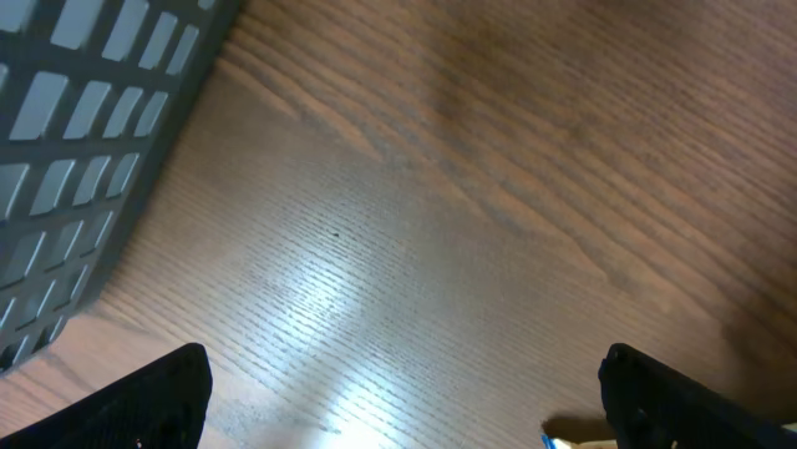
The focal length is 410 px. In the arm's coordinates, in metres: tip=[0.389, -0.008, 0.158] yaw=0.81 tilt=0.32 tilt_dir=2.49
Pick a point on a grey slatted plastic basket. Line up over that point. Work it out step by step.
Grey slatted plastic basket: pixel (106, 60)
Spot straight below the gripper: (409, 242)
Offset right in the picture ≈ -0.115 m
Offset up in the picture ≈ 0.087 m
Picture right, in the arm's axes = (cos(yaw), sin(yaw)) = (cos(0.81), sin(0.81)) = (0.689, 0.724)
Picture up, in the arm's axes = (-sin(yaw), cos(yaw)) = (-0.724, 0.689)
Move = offset right * picture right + offset up * picture up = -0.115 * (0.689, 0.724) + 0.087 * (-0.724, 0.689) = (-0.142, -0.023) m
Goal = tip + move = (0.389, -0.008) + (-0.142, -0.023) = (0.247, -0.031) m
Distance to move = sqrt((-0.142)^2 + (-0.023)^2) = 0.144 m
Lined up to begin with (within 0.02 m)? 0.144 >= 0.02, so no
